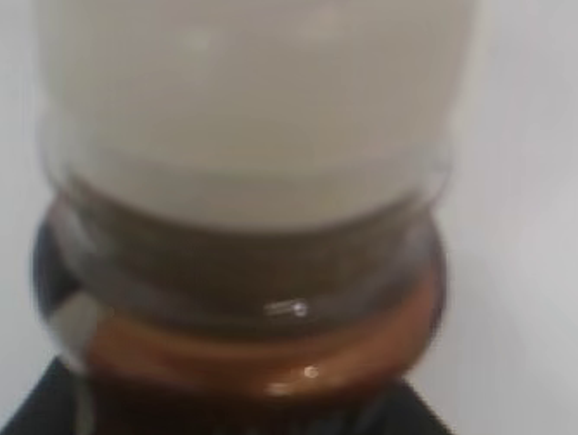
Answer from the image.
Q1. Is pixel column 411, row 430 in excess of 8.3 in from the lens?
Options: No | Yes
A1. No

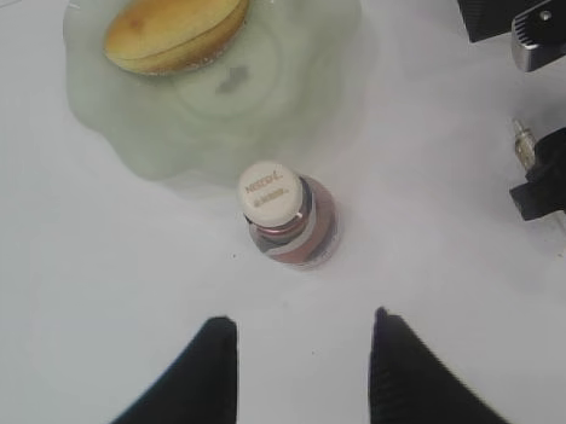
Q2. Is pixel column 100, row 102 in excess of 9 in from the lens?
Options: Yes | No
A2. Yes

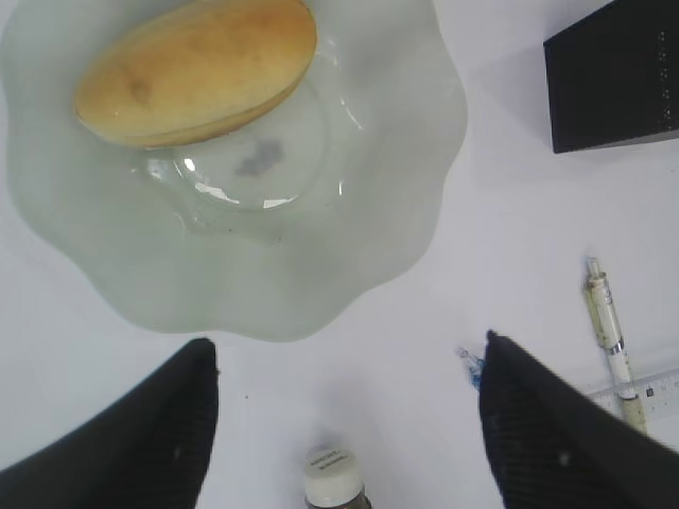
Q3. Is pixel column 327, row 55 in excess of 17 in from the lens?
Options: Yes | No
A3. No

